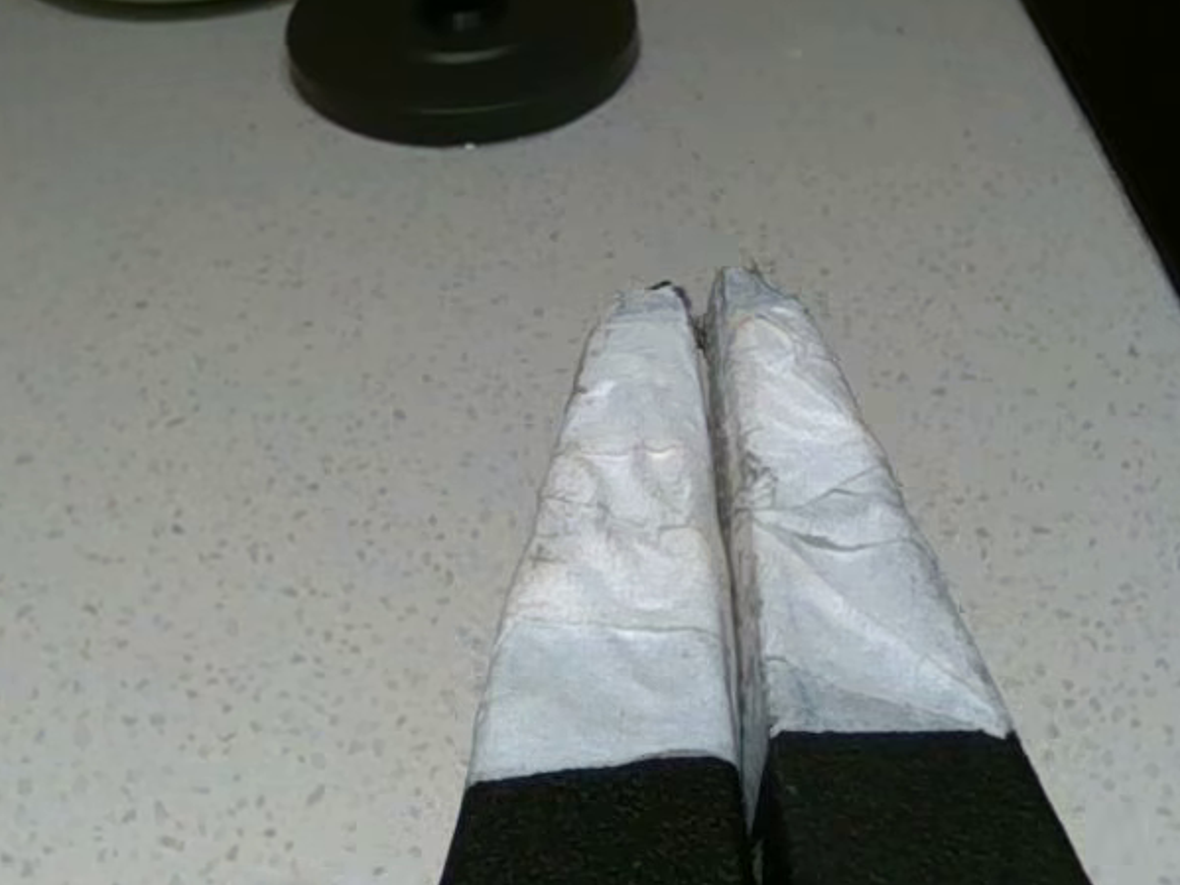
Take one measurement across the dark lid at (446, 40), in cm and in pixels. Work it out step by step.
Physical size ≈ 13.4 cm
Opposite edges: (289, 53), (635, 25)
Apparent size = √((635 − 289)² + (53 − 25)²) = 347 px
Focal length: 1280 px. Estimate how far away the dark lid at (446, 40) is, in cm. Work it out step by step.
Depth = focal length × physical size / apparent size = 1280 × 13.4 / 347 = 49.4 cm
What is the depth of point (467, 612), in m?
0.33
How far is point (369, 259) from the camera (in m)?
0.42
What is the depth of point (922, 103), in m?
0.48
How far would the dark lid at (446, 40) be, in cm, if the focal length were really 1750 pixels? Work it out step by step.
Depth = focal length × physical size / apparent size = 1750 × 13.4 / 347 = 67.6 cm
